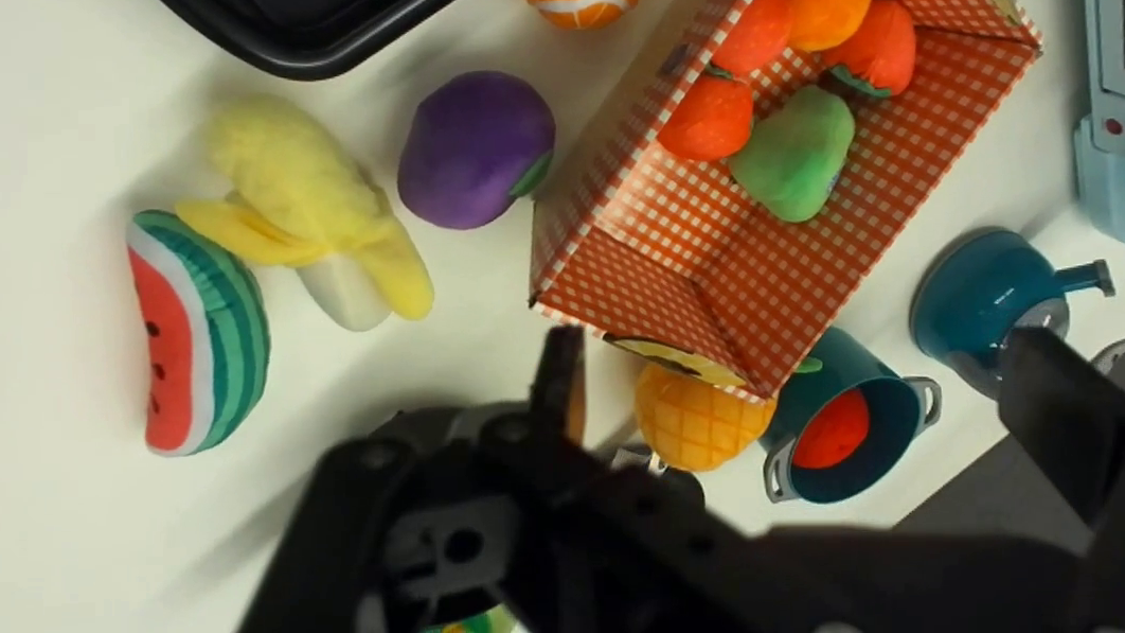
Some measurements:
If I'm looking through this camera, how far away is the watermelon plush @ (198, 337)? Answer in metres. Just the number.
0.367
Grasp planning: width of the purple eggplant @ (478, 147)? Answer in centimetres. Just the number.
6.8
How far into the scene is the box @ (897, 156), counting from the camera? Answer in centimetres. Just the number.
46.6
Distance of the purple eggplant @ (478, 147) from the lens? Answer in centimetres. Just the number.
36.7
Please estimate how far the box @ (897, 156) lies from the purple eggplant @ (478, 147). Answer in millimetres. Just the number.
251
